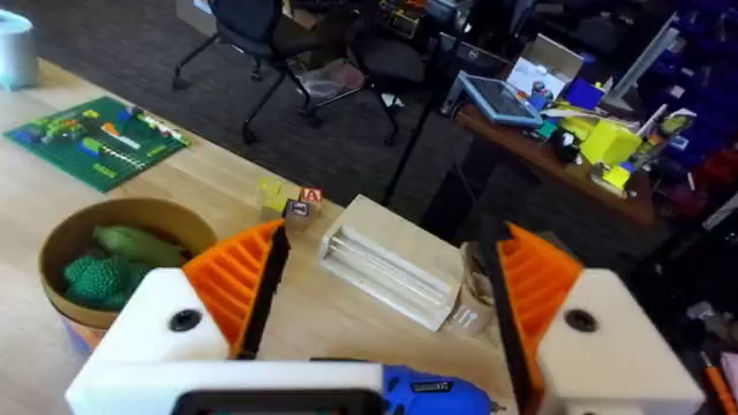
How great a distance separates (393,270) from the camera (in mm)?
557

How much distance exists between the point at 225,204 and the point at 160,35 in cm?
214.8

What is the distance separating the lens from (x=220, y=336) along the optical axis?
0.366 ft

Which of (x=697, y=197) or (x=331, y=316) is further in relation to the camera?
(x=697, y=197)

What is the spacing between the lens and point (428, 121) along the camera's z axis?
2438 millimetres

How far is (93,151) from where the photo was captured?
21.41 inches

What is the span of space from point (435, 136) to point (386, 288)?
1893 mm

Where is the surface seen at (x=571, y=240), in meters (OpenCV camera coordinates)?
(0.937, 0.185, 2.006)

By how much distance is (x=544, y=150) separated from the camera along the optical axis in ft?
3.418

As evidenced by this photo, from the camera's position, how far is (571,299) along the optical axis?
0.395 feet

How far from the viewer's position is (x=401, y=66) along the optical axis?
202.2 cm

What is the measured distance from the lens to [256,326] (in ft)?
0.429

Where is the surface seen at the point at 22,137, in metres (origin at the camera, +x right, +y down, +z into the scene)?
(-0.438, -0.080, 0.526)

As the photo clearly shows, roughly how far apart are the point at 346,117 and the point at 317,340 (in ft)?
6.214

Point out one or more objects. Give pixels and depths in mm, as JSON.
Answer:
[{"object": "tablet", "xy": [498, 98], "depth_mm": 1107}, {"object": "cluttered desk", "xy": [542, 121], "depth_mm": 1079}]

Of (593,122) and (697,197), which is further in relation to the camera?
(697,197)

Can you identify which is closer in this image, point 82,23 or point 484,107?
point 484,107

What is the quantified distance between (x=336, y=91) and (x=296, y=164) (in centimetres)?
62.9
